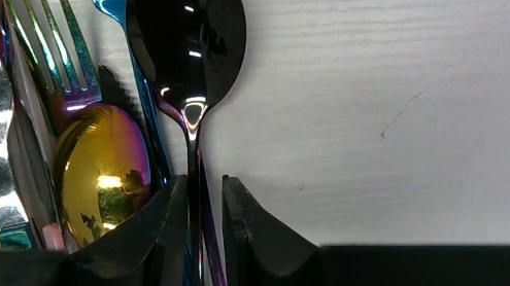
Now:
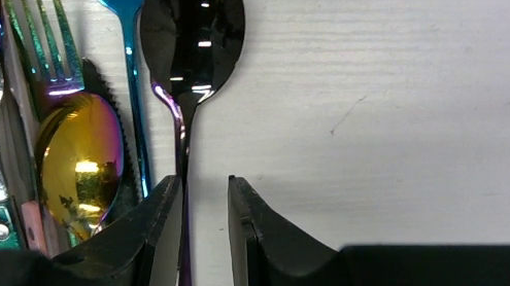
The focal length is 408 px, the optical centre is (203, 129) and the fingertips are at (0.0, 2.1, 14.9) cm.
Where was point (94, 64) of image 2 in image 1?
[111, 71]
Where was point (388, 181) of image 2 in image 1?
[447, 186]
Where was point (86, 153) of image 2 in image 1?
[108, 169]
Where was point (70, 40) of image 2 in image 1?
[83, 46]
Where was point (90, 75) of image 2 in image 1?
[107, 84]
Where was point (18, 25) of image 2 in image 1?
[24, 33]
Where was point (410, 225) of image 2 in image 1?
[471, 234]
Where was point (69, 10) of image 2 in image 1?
[80, 12]
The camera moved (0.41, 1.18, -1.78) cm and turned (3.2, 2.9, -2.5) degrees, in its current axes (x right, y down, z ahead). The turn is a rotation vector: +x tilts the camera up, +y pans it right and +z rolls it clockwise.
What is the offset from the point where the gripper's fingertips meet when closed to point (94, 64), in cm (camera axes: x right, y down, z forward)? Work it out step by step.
In image 1: (111, 71)
Lens distortion: small
Corrected for the turn = (111, 71) rotated by (-3.2, -2.9, 2.5) degrees = (92, 89)
Shift in y = 89 - 64 = 25 px
Pixels from centre = 89 - 129 = -40 px
Depth = (focal length · move down - pixels from centre · move ahead) / shift = (408 · 1.18 - (-40) · (-1.78)) / 25 = (481.44 - 71.2) / 25 = 410.24 / 25 = 16.4 cm
Right of the camera = (x - centre x) · depth / focal length = (94 - 203) · 16.4 / 408 = -4.4 cm
Down from the camera = (y - centre y) · depth / focal length = (64 - 129) · 16.4 / 408 = -2.6 cm
Offset = (right, down, depth) - fingertips = (-4.4, -2.6, 16.4) - (0.0, 2.1, 14.9) = (-4.4, -4.7, 1.5) cm
Between the fingers? no
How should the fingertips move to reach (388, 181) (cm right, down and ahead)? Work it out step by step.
In image 1: (447, 186)
Lens distortion: small
Corrected for the turn = (447, 186) rotated by (-3.2, -2.9, 2.5) degrees = (419, 217)
Shift in y = 217 - 181 = 36 px
Pixels from centre = 217 - 129 = 88 px
Depth = (focal length · move down - pixels from centre · move ahead) / shift = (408 · 1.18 - 88 · (-1.78)) / 36 = (481.44 - (-156.64)) / 36 = 638.08 / 36 = 17.7 cm
Right of the camera = (x - centre x) · depth / focal length = (388 - 203) · 17.7 / 408 = 8.0 cm
Down from the camera = (y - centre y) · depth / focal length = (181 - 129) · 17.7 / 408 = 2.3 cm
Offset = (right, down, depth) - fingertips = (8.0, 2.3, 17.7) - (0.0, 2.1, 14.9) = (8.0, 0.2, 2.8) cm
Between the fingers? no
